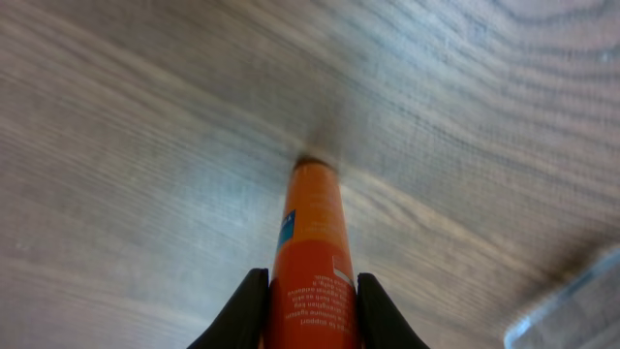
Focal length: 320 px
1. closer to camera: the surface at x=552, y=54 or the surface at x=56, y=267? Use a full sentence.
From the camera's viewpoint, the closer of the surface at x=552, y=54 and the surface at x=56, y=267 is the surface at x=552, y=54.
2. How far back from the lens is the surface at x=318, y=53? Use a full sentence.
Along the camera's viewing axis, the surface at x=318, y=53 is 14.5 cm out.
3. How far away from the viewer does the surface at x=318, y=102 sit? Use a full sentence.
Seen from the camera, the surface at x=318, y=102 lies at a depth of 15.5 cm.
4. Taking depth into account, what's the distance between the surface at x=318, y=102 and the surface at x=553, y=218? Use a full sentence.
The distance from the surface at x=318, y=102 to the surface at x=553, y=218 is 15.6 cm.
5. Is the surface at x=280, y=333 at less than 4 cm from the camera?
No.
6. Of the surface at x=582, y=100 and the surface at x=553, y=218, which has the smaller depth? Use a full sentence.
Between the surface at x=582, y=100 and the surface at x=553, y=218, the one closer to the camera is the surface at x=582, y=100.
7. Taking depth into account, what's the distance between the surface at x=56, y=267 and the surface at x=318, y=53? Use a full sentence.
The distance from the surface at x=56, y=267 to the surface at x=318, y=53 is 22.0 cm.
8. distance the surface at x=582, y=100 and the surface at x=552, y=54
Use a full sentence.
The distance from the surface at x=582, y=100 to the surface at x=552, y=54 is 3.0 cm.
